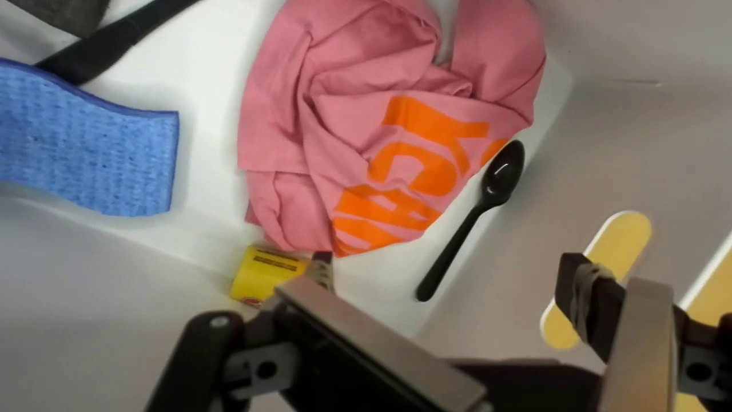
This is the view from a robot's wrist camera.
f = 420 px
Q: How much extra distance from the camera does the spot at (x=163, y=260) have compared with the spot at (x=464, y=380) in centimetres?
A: About 21.0 cm
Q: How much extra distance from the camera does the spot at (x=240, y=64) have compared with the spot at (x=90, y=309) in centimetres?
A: About 4.5 cm
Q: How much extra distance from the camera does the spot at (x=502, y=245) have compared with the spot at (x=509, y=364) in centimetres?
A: About 24.6 cm
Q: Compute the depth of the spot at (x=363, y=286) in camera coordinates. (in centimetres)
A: About 34.7 cm
